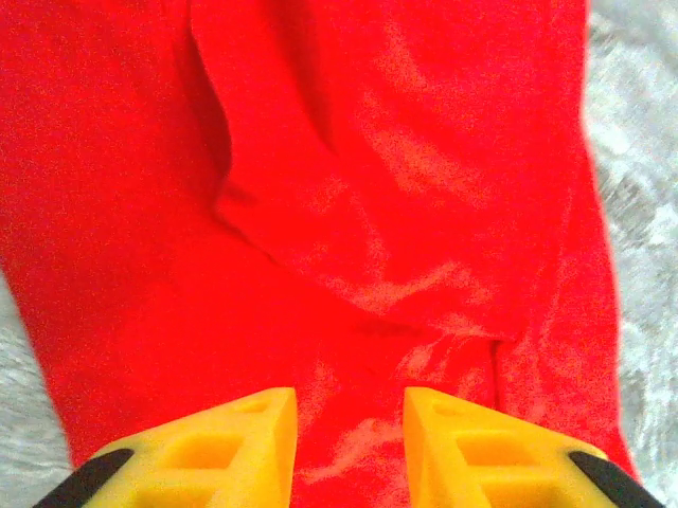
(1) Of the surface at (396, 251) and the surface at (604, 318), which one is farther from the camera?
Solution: the surface at (604, 318)
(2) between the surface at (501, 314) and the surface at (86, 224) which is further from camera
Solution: the surface at (501, 314)
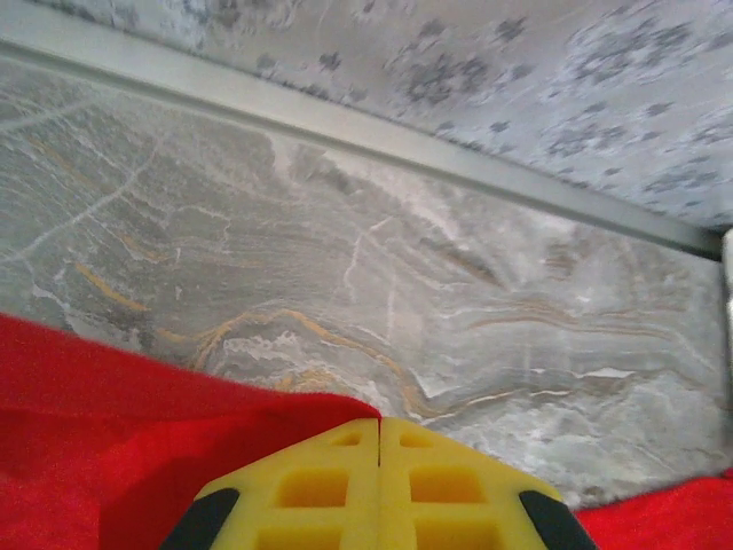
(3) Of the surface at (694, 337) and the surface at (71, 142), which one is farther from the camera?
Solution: the surface at (694, 337)
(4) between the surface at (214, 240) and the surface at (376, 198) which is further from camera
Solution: the surface at (376, 198)
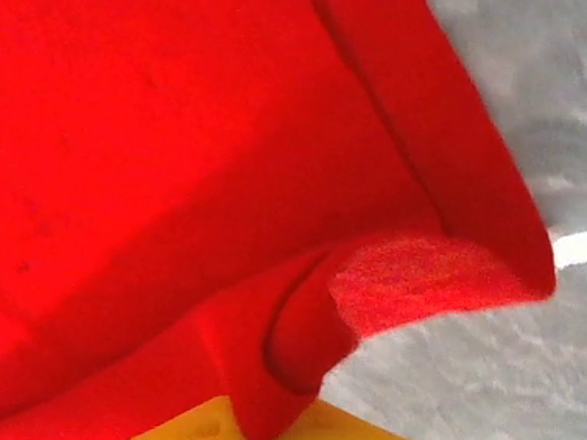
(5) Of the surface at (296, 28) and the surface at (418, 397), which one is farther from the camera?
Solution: the surface at (418, 397)
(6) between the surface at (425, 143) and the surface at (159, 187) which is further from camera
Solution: the surface at (159, 187)
